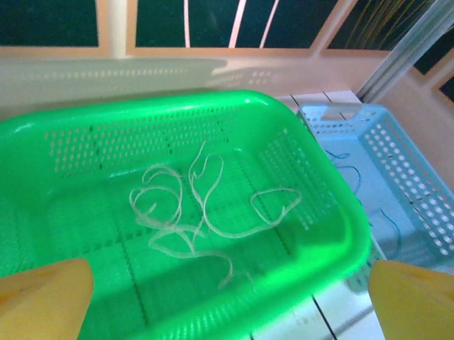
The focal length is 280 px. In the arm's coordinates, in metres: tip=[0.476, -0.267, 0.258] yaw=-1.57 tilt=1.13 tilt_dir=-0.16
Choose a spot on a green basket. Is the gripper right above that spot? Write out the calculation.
Green basket: pixel (74, 162)
Spot straight below the gripper: below the image
Error right in the image ≈ -0.118 m
Error up in the image ≈ 0.174 m
Image right, in the arm's axes = (cos(yaw), sin(yaw)) = (cos(-1.57), sin(-1.57)) = (0.001, -1.000)
Image up, in the arm's axes = (-sin(yaw), cos(yaw)) = (1.000, 0.001)
Move = error right × image right + error up × image up = -0.118 × (0.001, -1.000) + 0.174 × (1.000, 0.001) = (0.174, 0.118) m
Goal = tip + move = (0.476, -0.267) + (0.174, 0.118) = (0.650, -0.149) m
Distance to move = √(0.174² + 0.118²) = 0.210 m
Lined up (within 0.02 m)? 0.210 ≥ 0.02, so no
